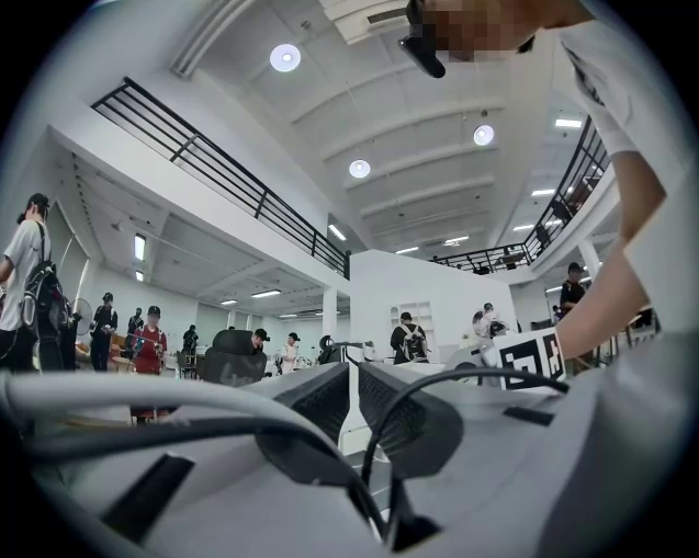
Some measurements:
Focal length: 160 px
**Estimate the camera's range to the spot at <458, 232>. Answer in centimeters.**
736.1cm

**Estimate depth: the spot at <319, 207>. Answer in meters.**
4.596m

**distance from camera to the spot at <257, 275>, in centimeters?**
392.5cm

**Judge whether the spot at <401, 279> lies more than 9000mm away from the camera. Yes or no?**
No

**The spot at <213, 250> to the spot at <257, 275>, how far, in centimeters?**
137.2cm

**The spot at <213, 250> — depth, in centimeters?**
266.7cm

